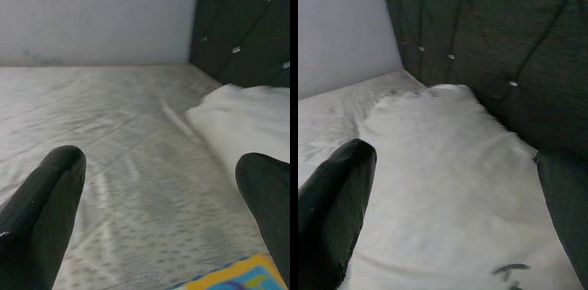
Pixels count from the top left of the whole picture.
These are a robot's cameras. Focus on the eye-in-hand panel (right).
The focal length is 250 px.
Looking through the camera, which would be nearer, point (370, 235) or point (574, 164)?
point (574, 164)

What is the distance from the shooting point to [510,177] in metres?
0.312

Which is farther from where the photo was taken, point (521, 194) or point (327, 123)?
point (327, 123)

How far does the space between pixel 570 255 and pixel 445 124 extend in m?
0.356

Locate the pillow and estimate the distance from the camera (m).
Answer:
[443, 181], 0.320 m

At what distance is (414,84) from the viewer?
1.125 m

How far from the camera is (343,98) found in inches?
45.32

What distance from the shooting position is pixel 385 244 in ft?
0.928

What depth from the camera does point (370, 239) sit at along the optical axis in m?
0.300

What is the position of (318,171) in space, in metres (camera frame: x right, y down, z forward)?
(-0.036, 0.008, 0.070)

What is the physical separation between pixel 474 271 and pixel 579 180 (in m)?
0.196

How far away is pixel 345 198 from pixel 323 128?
3.094 feet

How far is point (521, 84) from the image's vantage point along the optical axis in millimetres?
474

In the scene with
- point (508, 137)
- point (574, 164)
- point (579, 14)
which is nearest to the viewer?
point (574, 164)

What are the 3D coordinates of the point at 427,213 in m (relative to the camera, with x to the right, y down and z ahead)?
(-0.018, 0.081, 0.290)

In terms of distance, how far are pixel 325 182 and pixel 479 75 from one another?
0.582m

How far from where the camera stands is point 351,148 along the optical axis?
87mm

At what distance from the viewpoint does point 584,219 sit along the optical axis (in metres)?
0.073
